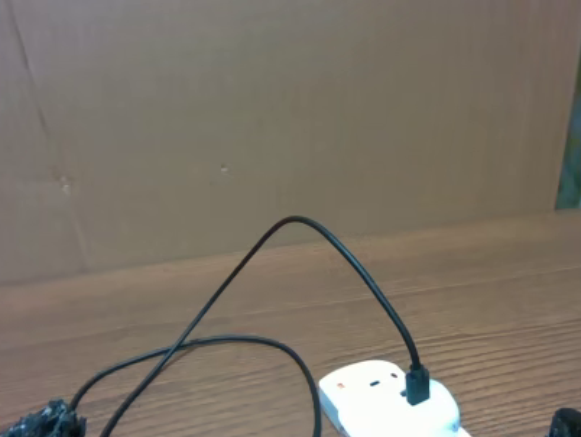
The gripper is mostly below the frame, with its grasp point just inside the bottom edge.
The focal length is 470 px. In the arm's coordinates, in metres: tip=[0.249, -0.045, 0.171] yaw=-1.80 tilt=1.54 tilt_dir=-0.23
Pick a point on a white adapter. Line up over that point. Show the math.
White adapter: pixel (393, 433)
Spot straight below the gripper: below the picture
Error right in the picture: about 0.031 m
Error up in the picture: about 0.123 m
Picture right, in the arm's axes = (cos(yaw), sin(yaw)) = (cos(-1.80), sin(-1.80)) = (-0.227, -0.974)
Picture up, in the arm's axes = (-sin(yaw), cos(yaw)) = (0.974, -0.227)
Move = error right * picture right + error up * picture up = 0.031 * (-0.227, -0.974) + 0.123 * (0.974, -0.227) = (0.113, -0.058) m
New position = tip + move = (0.249, -0.045) + (0.113, -0.058) = (0.362, -0.103) m
Length of the move = sqrt(0.113^2 + (-0.058)^2) = 0.127 m
Lined up before the move (within 0.02 m)? 0.127 >= 0.02, so no
